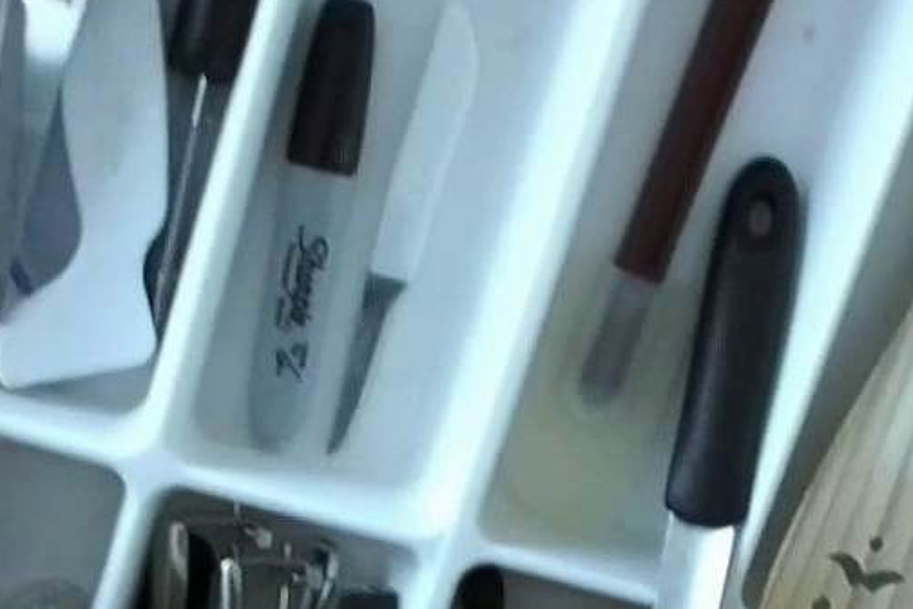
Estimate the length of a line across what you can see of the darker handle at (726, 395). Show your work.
Actual size ≈ 12.4 cm
Edge pixels: (698, 526), (777, 161)
Apparent size = √((777 − 698)² + (526 − 161)²) = 373 px
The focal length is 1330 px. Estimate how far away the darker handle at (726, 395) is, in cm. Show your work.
Distance = focal length × actual size ÷ apparent size = 1330 × 12.4 ÷ 373 = 44.2 cm
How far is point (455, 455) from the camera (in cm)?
42.1
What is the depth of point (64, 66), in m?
0.377
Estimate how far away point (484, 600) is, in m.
0.450
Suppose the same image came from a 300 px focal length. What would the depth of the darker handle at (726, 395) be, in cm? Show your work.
Distance = focal length × actual size ÷ apparent size = 300 × 12.4 ÷ 373 = 10.0 cm
